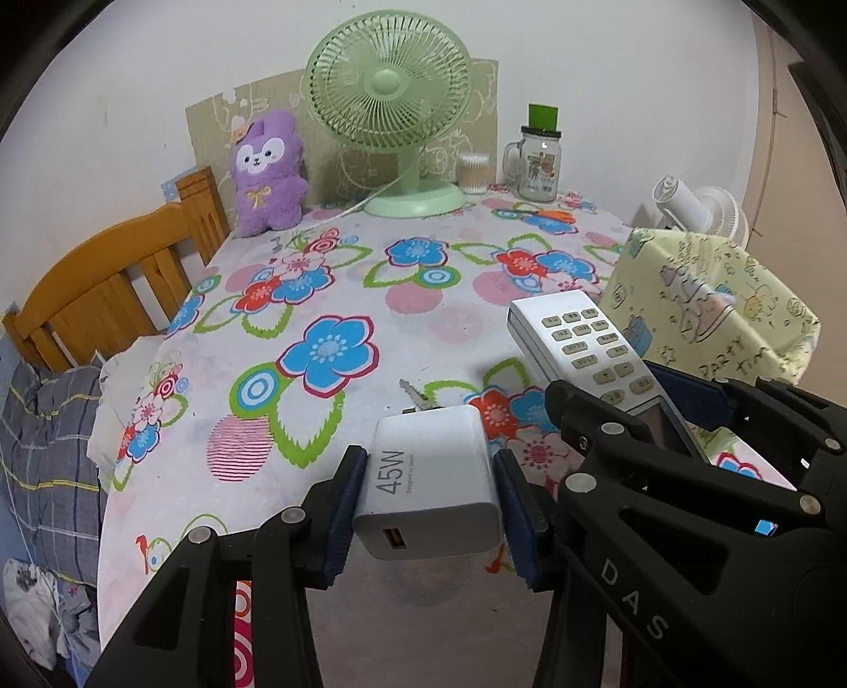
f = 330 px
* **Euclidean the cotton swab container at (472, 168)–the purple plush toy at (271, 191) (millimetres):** 347
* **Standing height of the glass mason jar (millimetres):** 132
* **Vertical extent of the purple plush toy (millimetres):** 185
